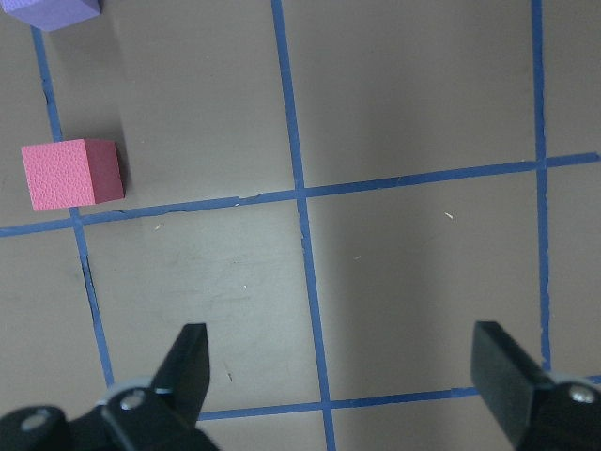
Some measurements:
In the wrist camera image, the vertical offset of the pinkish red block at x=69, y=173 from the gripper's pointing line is 3.5 centimeters up.
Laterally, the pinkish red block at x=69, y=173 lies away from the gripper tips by 23.0 centimeters to the left.
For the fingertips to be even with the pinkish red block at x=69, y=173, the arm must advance 24.0 centimeters.
